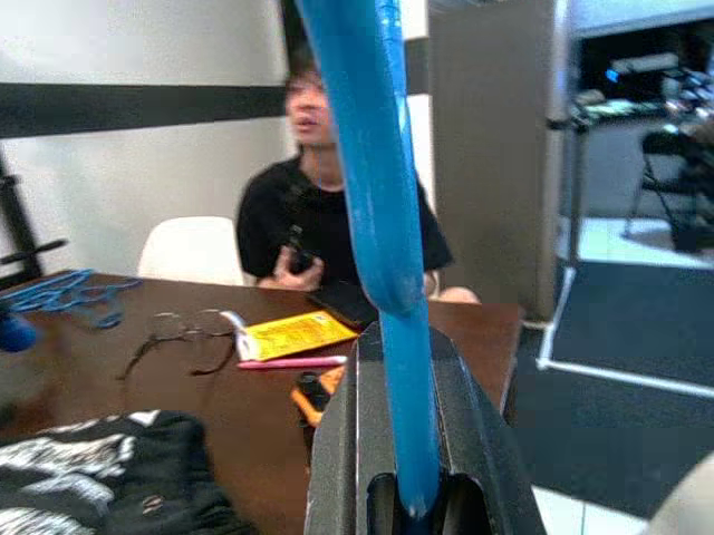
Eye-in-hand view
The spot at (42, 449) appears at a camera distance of 14.7 in.
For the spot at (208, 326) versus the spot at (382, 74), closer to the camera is the spot at (382, 74).
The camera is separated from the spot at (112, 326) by 29.0 in.
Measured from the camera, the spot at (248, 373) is 21.5 in away.
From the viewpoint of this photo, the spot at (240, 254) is 40.6 in away.
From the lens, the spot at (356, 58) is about 2.0 in away.
